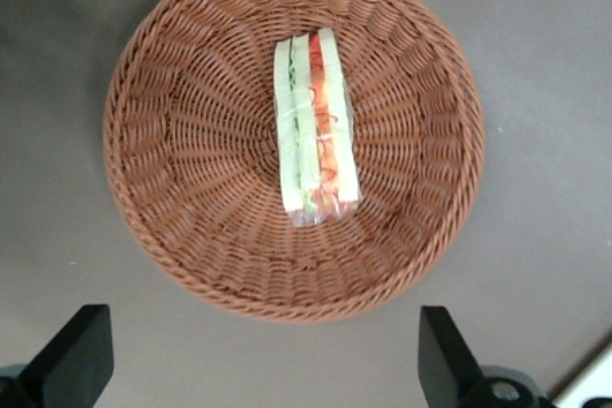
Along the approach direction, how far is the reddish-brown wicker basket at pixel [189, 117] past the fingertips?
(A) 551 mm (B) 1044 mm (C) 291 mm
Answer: C
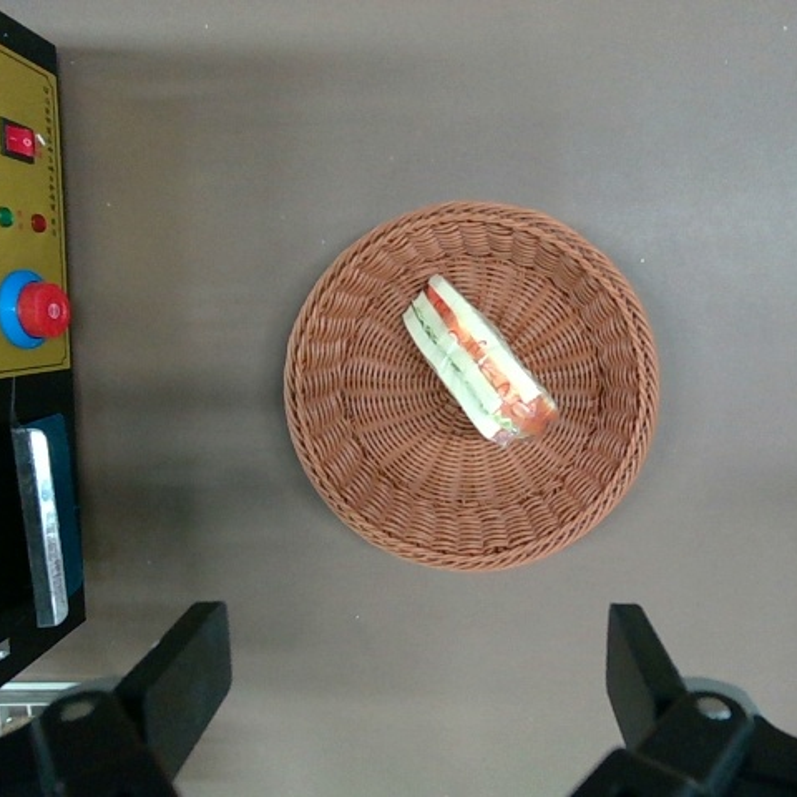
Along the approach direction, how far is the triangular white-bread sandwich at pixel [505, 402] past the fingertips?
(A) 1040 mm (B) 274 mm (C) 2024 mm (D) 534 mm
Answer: B
